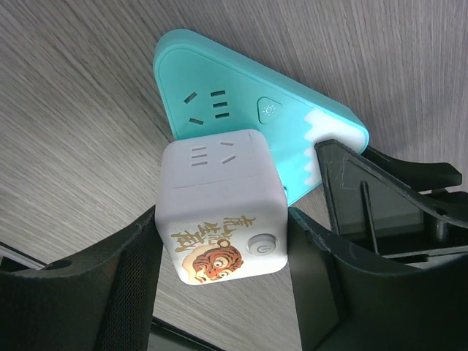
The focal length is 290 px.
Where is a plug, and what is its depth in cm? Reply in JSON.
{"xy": [221, 215], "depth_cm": 11.8}
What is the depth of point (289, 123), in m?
0.161
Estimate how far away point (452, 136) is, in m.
0.300
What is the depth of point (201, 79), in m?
0.140
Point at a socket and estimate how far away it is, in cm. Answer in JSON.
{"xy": [215, 91], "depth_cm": 14.5}
